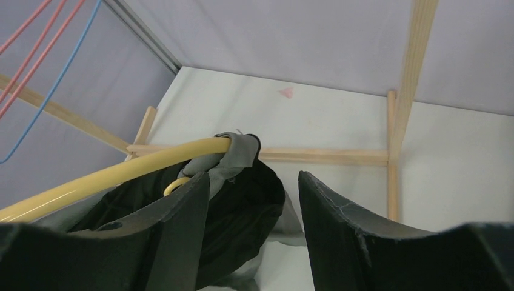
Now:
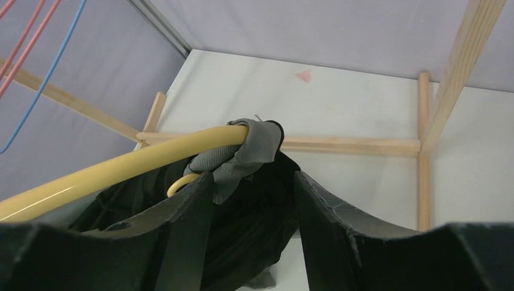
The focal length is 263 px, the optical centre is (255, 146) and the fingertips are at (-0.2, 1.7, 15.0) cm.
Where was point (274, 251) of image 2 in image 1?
[254, 245]
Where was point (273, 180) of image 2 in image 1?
[253, 184]
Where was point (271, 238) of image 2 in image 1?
[251, 234]
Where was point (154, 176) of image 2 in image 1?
[152, 179]
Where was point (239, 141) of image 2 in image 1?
[223, 149]
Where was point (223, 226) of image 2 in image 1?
[211, 222]
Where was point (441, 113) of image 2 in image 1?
[399, 127]
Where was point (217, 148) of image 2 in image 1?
[205, 156]
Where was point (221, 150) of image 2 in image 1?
[209, 157]
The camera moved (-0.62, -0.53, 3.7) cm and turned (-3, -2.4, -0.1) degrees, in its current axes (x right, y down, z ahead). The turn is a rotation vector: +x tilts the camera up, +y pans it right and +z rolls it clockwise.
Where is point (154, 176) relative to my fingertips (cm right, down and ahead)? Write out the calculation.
In image 1: (152, 179)
Lens distortion: small, but there's too little parallax to triangulate reliably
Estimated depth ≈ 17.0 cm
Right of the camera = (x − centre x) × depth / focal length = (154 − 255) × 17.0 / 263 = -6.5 cm
Down from the camera = (y − centre y) × depth / focal length = (176 − 146) × 17.0 / 263 = 1.9 cm
Offset = (right, down, depth) − fingertips = (-6.5, 1.9, 17.0) − (-0.2, 1.7, 15.0) = (-6.3, 0.2, 2.0) cm
Between the fingers? no
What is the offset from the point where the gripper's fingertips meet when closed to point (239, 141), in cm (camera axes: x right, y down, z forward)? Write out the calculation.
In image 1: (223, 149)
Lens distortion: small
Corrected for the turn = (223, 149) rotated by (3, 2.4, 0.1) degrees = (234, 135)
Parallax in y = 135 − 141 = -6 px, too small to triangulate
Estimated depth ≈ 14.4 cm
Right of the camera = (x − centre x) × depth / focal length = (239 − 255) × 14.4 / 263 = -0.9 cm
Down from the camera = (y − centre y) × depth / focal length = (141 − 146) × 14.4 / 263 = -0.3 cm
Offset = (right, down, depth) − fingertips = (-0.9, -0.3, 14.4) − (-0.2, 1.7, 15.0) = (-0.7, -2.0, -0.6) cm
Between the fingers? maybe
